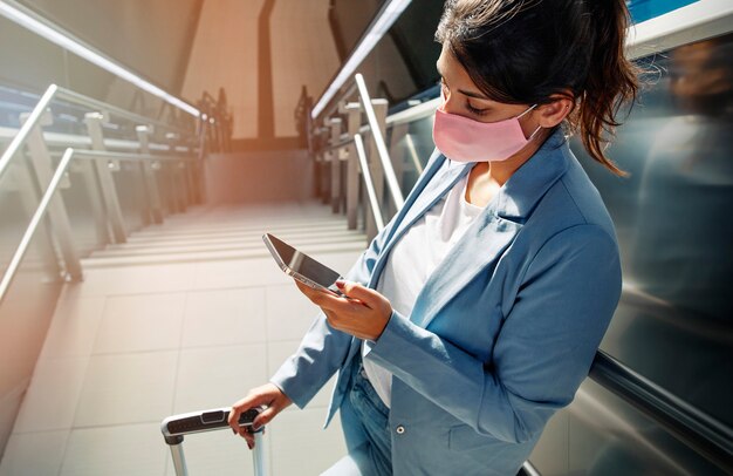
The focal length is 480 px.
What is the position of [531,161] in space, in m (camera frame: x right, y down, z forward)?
(0.28, -0.13, 0.82)

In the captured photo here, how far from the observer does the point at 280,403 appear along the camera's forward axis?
114cm

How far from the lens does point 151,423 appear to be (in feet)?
7.57

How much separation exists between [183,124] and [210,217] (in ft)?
7.08

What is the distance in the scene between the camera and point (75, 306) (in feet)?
9.07

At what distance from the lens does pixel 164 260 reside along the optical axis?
132 inches

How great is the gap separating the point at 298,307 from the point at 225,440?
90 cm

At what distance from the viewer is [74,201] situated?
3385 mm

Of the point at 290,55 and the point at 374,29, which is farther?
the point at 290,55

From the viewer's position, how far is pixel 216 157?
300 inches

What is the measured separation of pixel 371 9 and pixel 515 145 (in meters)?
5.86

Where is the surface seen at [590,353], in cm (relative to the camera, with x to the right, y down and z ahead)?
(35, 18, 75)

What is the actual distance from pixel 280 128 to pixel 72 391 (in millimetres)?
4996

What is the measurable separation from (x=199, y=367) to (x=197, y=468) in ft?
1.72

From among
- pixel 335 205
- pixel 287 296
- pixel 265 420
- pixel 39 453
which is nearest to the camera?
pixel 265 420

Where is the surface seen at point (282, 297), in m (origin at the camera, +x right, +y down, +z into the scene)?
(-0.52, 0.37, 3.01)

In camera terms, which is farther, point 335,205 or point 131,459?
point 335,205

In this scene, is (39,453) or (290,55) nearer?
(39,453)

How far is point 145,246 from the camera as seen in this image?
166 inches

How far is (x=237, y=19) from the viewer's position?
210 inches

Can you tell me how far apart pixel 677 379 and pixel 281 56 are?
6125 mm

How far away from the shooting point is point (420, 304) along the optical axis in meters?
0.88

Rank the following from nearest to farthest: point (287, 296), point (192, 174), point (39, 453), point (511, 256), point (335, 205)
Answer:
1. point (511, 256)
2. point (39, 453)
3. point (287, 296)
4. point (335, 205)
5. point (192, 174)
